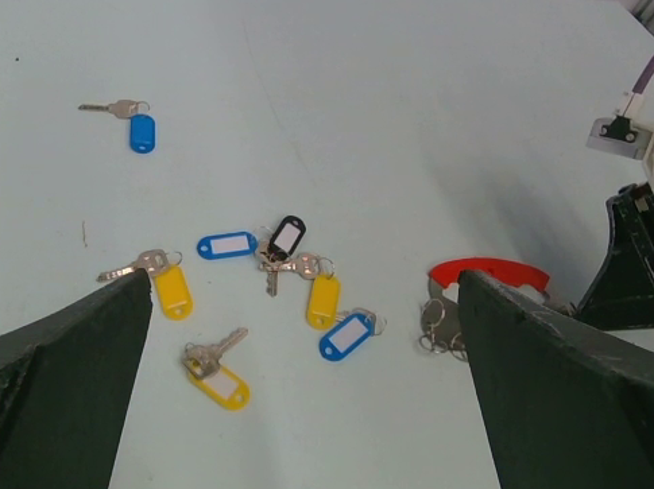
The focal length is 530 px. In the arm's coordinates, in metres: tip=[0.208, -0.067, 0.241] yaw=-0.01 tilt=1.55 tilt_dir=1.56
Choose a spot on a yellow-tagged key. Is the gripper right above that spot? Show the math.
Yellow-tagged key: at (224, 385)
Spot straight below the gripper: (231, 475)
Offset right in the image ≈ -0.010 m
Offset up in the image ≈ 0.056 m
Image right, in the arm's axes = (cos(yaw), sin(yaw)) = (cos(-0.01), sin(-0.01)) = (1.000, -0.010)
Image up, in the arm's axes = (-sin(yaw), cos(yaw)) = (0.010, 1.000)
Move = offset right × image right + offset up × image up = -0.010 × (1.000, -0.010) + 0.056 × (0.010, 1.000) = (-0.009, 0.056) m
New position = tip + move = (0.208, -0.067) + (-0.009, 0.056) = (0.199, -0.011) m
Length of the move = √((-0.009)² + 0.056²) = 0.057 m
Lined up (within 0.02 m)? 0.057 ≥ 0.02, so no
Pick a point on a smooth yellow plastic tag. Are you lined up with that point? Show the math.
Smooth yellow plastic tag: at (322, 306)
Spot straight below the gripper: (231, 475)
Offset right in the image ≈ 0.060 m
Offset up in the image ≈ 0.124 m
Image right, in the arm's axes = (cos(yaw), sin(yaw)) = (cos(-0.01), sin(-0.01)) = (1.000, -0.010)
Image up, in the arm's axes = (-sin(yaw), cos(yaw)) = (0.010, 1.000)
Move = offset right × image right + offset up × image up = 0.060 × (1.000, -0.010) + 0.124 × (0.010, 1.000) = (0.061, 0.123) m
New position = tip + move = (0.208, -0.067) + (0.061, 0.123) = (0.269, 0.056) m
Length of the move = √(0.061² + 0.123²) = 0.137 m
Lined up (within 0.02 m)? 0.137 ≥ 0.02, so no
